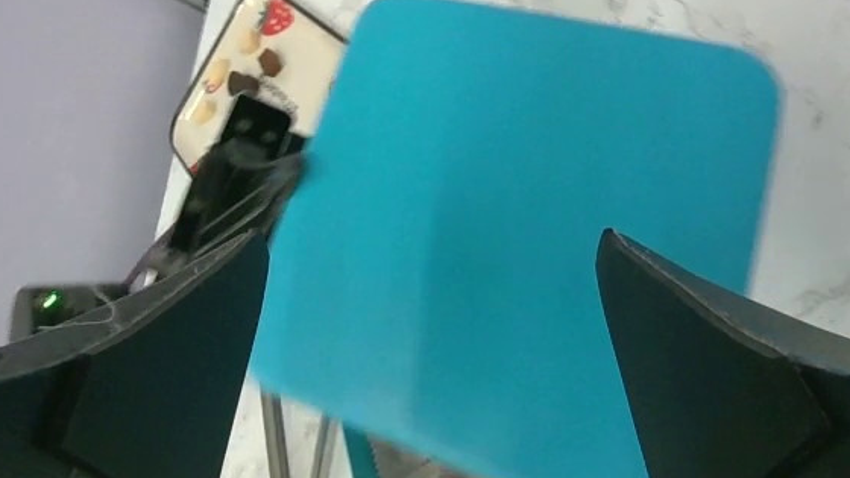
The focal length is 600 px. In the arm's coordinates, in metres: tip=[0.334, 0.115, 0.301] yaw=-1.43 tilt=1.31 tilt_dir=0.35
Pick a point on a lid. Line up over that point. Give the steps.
Lid: pixel (532, 223)
Going straight down, the gripper lands at: (573, 288)
Gap right in the picture ≈ -0.012 m
Gap up in the picture ≈ 0.025 m
Picture right, in the arm's axes = (cos(yaw), sin(yaw)) = (cos(-1.43), sin(-1.43)) = (0.140, -0.990)
Picture up, in the arm's axes = (-sin(yaw), cos(yaw)) = (0.990, 0.140)
Move = gap right * picture right + gap up * picture up = -0.012 * (0.140, -0.990) + 0.025 * (0.990, 0.140) = (0.023, 0.015) m
Goal = tip + move = (0.334, 0.115) + (0.023, 0.015) = (0.357, 0.130) m
Length of the move = sqrt(0.023^2 + 0.015^2) = 0.027 m
Lined up to begin with (within 0.02 m)? 0.027 >= 0.02, so no
